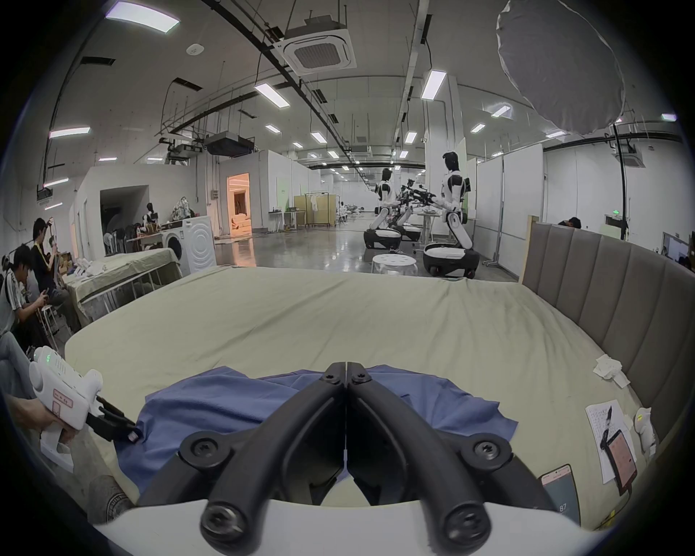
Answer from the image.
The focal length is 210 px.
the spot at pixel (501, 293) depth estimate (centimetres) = 76
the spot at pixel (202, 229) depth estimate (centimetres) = 234
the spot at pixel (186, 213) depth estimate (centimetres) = 212
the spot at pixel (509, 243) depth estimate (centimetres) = 232
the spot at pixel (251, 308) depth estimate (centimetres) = 66
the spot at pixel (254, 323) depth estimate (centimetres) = 58
